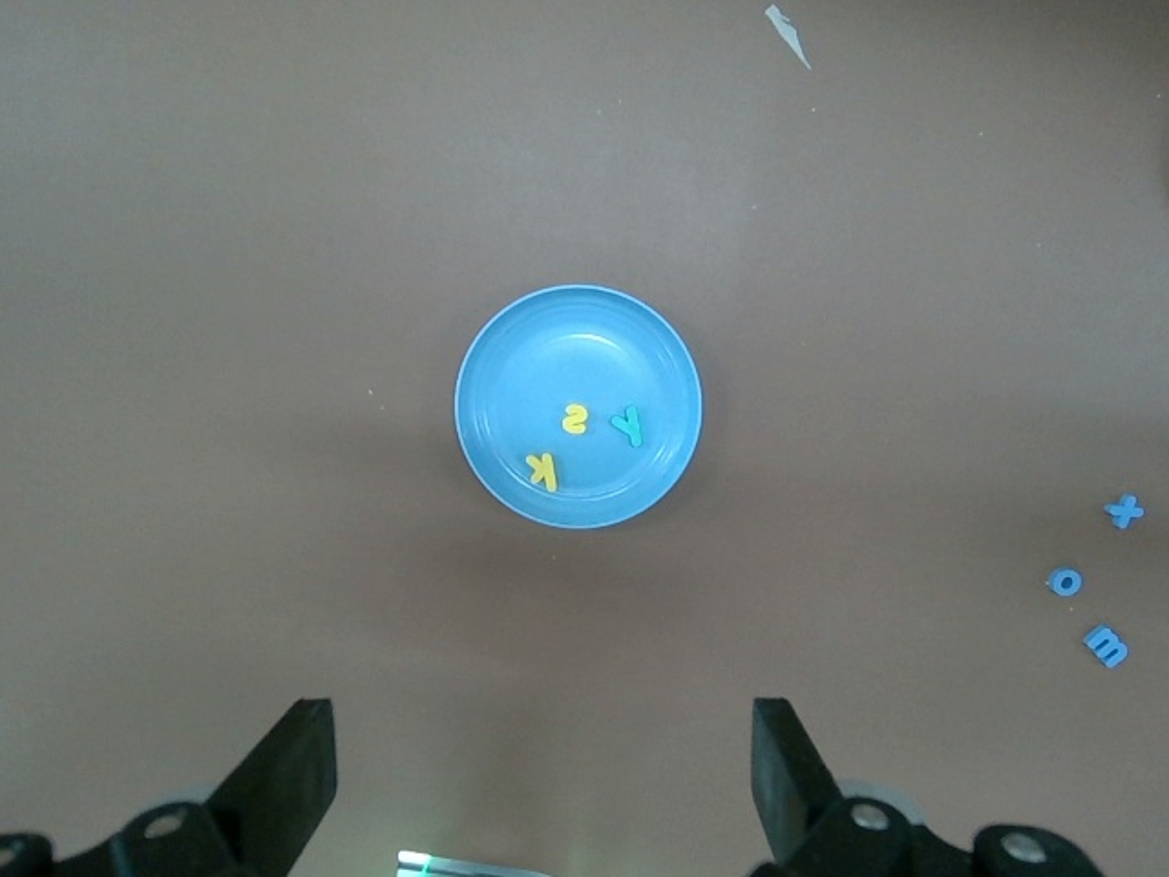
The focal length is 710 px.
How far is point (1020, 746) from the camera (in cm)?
66.2
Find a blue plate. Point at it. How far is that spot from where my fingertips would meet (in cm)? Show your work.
Where the fingertips would meet: at (545, 714), depth ≈ 16.4 cm
Blue plate: at (578, 391), depth ≈ 58.4 cm
Ahead = object depth - fingertip depth = 58.4 - 16.4 = 42.0 cm
Right of the fingertips ≈ 0.0 cm
Down from the fingertips ≈ -10.7 cm
Distance = √(ahead² + right² + down²) = √(42.0² + 0.0² + (-10.7)²) = 43.3 cm
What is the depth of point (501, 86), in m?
0.541
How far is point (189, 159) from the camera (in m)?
0.548
